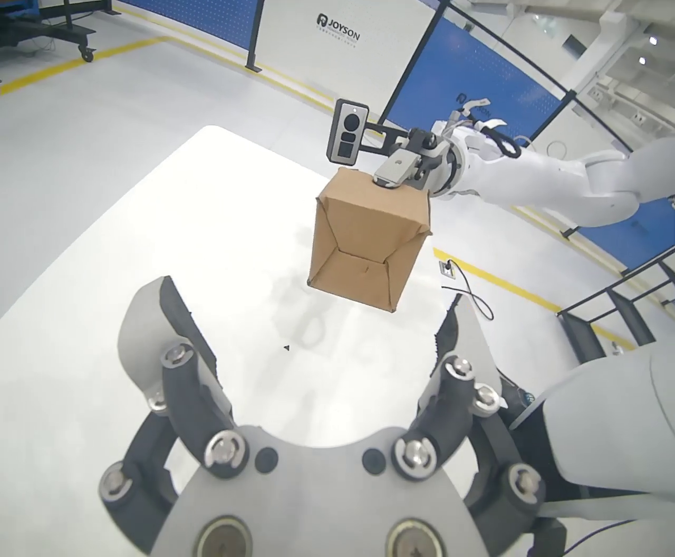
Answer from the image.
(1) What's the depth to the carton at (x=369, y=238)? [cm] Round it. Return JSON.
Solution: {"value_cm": 18}
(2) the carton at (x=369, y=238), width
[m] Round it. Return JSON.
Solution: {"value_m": 0.08}
